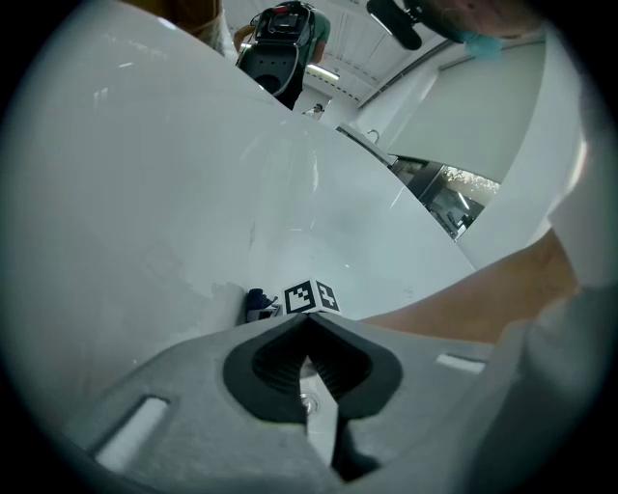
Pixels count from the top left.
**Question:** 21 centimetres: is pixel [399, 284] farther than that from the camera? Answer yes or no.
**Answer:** yes

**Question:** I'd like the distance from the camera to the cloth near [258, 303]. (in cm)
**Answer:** 32.9 centimetres

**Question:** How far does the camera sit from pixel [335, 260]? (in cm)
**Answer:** 68.9 centimetres

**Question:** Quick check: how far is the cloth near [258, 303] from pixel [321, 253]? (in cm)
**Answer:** 42.1 centimetres

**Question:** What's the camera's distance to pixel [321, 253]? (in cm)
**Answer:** 69.5 centimetres

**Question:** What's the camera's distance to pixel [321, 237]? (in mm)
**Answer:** 749 millimetres

